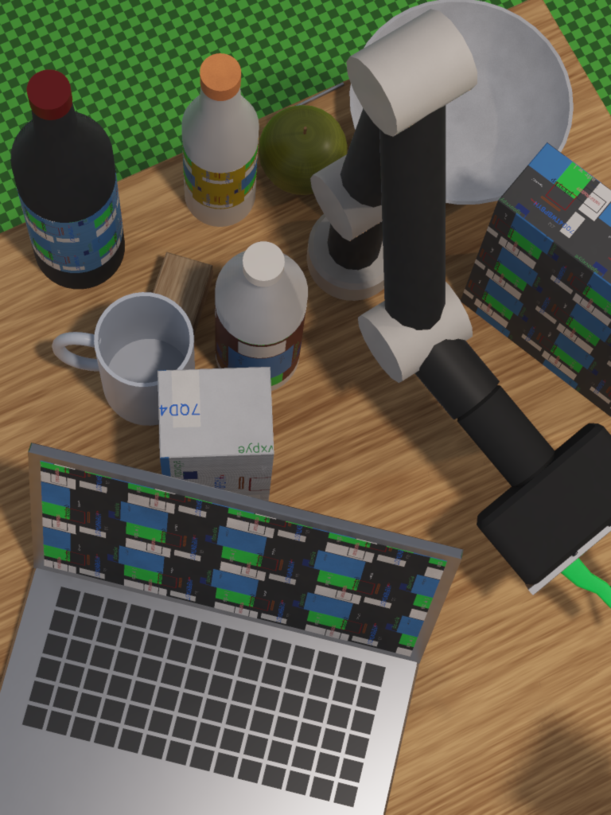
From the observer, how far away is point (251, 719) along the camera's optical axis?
146.9cm

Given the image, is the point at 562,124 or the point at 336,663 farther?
the point at 562,124

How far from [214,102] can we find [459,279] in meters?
0.300

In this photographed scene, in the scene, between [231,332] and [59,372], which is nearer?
[231,332]

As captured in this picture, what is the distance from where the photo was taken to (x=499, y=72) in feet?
5.349

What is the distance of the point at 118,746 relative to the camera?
4.782ft

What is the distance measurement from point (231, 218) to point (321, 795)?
0.478 meters

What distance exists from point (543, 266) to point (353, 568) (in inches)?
10.47

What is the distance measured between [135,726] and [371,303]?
1.310ft

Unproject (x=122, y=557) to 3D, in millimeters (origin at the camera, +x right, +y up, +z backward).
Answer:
(-139, -114, -1441)

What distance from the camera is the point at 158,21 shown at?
2.308 metres

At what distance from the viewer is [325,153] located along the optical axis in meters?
1.547

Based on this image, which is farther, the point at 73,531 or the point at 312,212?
the point at 312,212

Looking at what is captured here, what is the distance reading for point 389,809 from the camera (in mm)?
1466

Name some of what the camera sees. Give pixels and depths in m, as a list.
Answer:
- box (217, 428): 1.379 m

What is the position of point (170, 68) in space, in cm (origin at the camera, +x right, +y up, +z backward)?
(-16.3, 41.0, -229.2)

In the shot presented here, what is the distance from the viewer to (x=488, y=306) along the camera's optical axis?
1.548 meters

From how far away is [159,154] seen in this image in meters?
2.260
